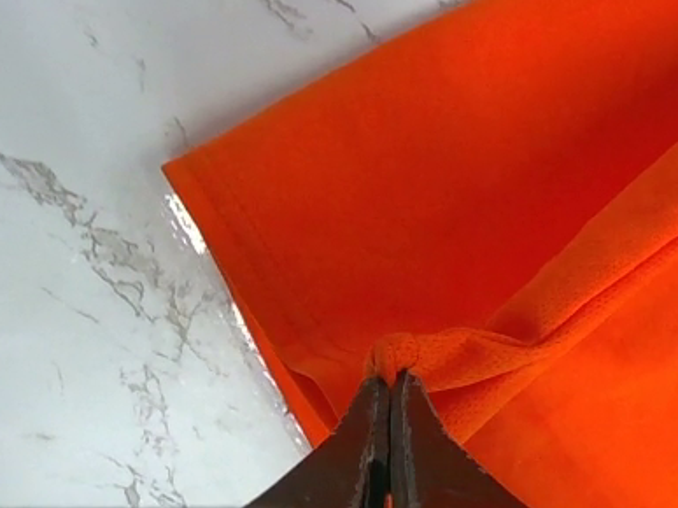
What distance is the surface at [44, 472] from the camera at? The distance from the camera to the surface at [44, 472] comes out to 10 inches.
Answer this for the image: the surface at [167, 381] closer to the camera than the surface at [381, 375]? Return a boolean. false
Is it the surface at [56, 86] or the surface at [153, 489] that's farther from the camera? Depth comparison of the surface at [56, 86] and the surface at [153, 489]: the farther is the surface at [153, 489].
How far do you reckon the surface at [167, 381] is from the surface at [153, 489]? Measured point to point, the surface at [167, 381] and the surface at [153, 489] are 2 inches apart.
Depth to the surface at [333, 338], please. The camera sees the surface at [333, 338] at a depth of 10 inches.
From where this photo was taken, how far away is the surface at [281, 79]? The surface at [281, 79] is at a depth of 9 inches.
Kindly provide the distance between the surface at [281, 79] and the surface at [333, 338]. Measured point to point, the surface at [281, 79] and the surface at [333, 338] are 4 inches apart.
